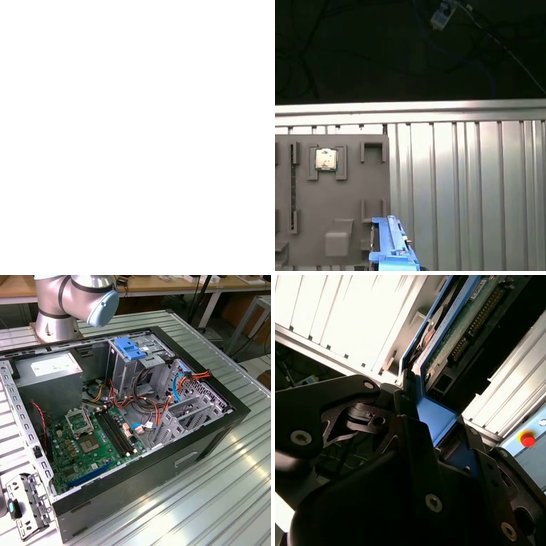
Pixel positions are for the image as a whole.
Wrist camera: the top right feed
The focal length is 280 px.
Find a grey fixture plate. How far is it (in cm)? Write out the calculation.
Pixel: (327, 203)
Opposite edges: (327, 135), (327, 265)
Size in the image = 265 - 135 = 130 px
Physical size ≈ 21.8 cm
Depth = focal length · physical size / size in the image = 280 · 21.8 / 130 = 47.0 cm
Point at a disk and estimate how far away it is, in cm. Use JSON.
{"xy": [394, 260], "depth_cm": 13.5}
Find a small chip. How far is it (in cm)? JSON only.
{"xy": [325, 159], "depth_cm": 45.1}
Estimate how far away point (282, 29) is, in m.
1.289
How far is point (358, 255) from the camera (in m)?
0.469
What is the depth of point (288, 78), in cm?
129.5
